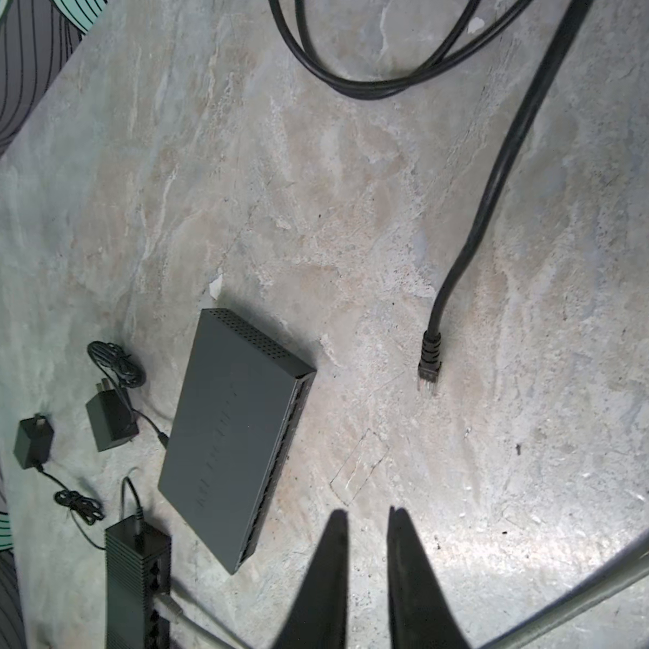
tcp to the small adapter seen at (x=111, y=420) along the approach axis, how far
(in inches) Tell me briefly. Estimated 8.6 inches.
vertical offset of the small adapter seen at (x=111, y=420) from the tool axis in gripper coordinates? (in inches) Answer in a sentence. You'd move 6.1 inches down.
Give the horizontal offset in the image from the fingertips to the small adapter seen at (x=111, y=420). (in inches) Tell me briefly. Looks like 9.7 inches left.
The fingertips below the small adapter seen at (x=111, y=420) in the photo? Yes.
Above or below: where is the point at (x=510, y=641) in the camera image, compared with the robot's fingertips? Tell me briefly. In the camera image, the point at (x=510, y=641) is below the robot's fingertips.
